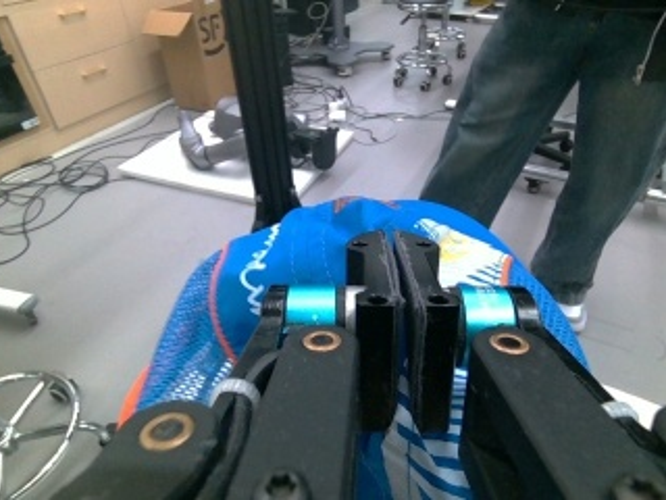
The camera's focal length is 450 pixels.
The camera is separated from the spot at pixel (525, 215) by 164.6 centimeters.
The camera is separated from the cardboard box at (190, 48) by 235.1 centimeters.
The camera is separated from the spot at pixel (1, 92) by 202.0 centimeters.
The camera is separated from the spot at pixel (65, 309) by 139.7 centimeters.
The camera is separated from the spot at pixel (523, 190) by 178.2 centimeters.
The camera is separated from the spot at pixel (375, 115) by 244.5 centimeters.
